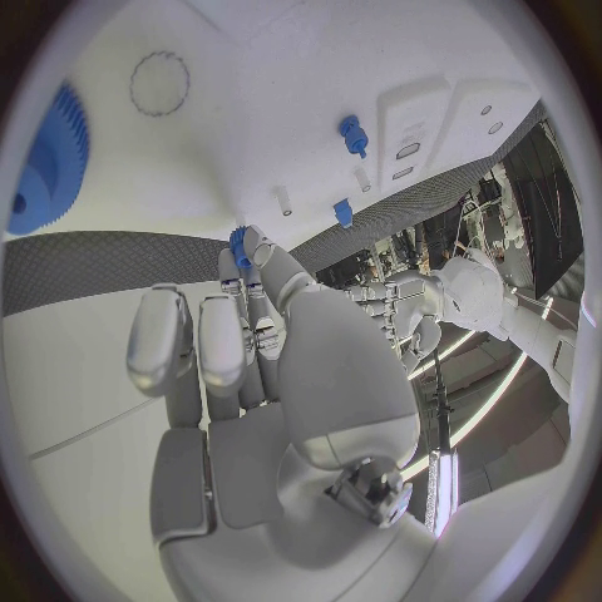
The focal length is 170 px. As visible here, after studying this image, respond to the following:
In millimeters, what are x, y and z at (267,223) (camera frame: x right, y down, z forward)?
(-31, -68, 179)

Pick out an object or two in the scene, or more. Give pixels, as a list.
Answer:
- blue gear (50,156)

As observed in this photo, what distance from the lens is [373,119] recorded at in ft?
0.275

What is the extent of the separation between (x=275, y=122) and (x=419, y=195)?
0.325 meters

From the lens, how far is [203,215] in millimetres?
118

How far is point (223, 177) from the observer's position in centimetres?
9.4

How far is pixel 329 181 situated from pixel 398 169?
7.7 cm

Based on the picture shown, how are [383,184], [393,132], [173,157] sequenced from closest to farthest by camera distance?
[173,157]
[393,132]
[383,184]

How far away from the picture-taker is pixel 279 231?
0.210 meters

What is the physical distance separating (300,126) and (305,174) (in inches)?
1.82

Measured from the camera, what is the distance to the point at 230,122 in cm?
6.2

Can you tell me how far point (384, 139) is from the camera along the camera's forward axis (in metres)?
0.095

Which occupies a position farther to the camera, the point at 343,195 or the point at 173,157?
the point at 343,195

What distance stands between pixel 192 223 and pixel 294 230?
137 millimetres

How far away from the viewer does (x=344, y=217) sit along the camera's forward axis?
190 millimetres

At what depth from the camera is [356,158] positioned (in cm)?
12.2

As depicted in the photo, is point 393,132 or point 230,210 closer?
point 393,132

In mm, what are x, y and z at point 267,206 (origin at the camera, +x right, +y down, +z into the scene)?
(-26, -71, 149)
